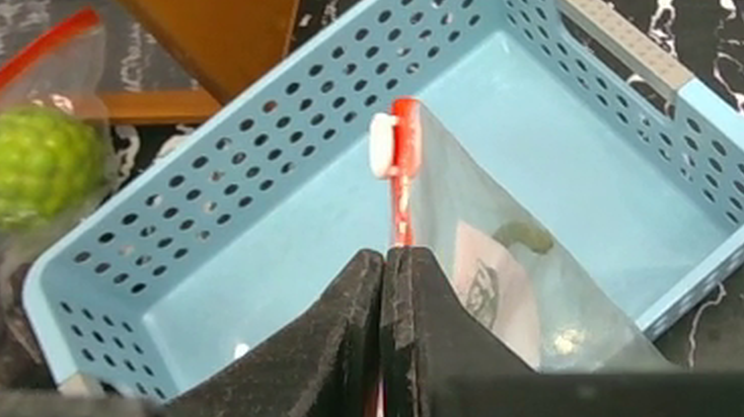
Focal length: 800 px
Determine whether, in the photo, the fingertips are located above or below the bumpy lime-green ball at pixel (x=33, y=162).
Below.

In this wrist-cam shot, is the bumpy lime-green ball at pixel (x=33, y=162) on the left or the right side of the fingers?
Left.

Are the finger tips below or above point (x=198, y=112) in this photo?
Below.

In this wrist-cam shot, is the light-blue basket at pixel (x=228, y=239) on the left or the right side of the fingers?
Left.

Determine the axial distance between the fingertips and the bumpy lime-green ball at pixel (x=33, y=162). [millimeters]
202 mm.

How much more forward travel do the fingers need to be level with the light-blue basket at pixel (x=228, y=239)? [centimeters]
18 cm.

